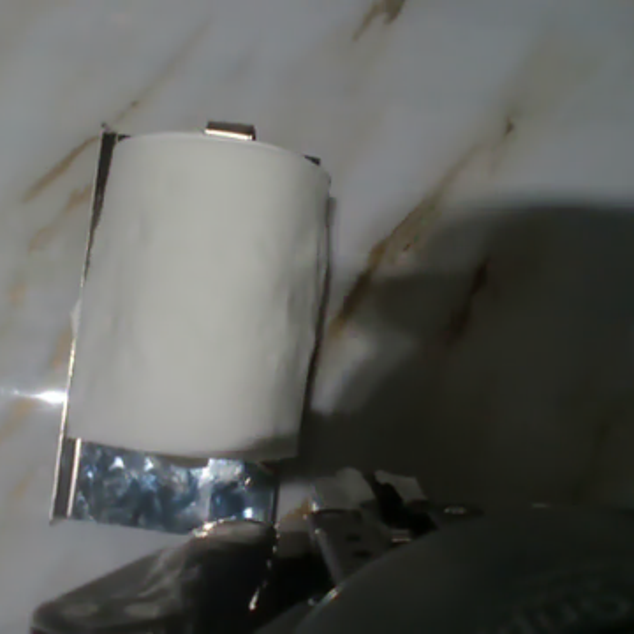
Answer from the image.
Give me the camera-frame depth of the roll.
The camera sees the roll at a depth of 26.3 cm.
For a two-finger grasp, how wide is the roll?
The roll measures 8.5 cm across.
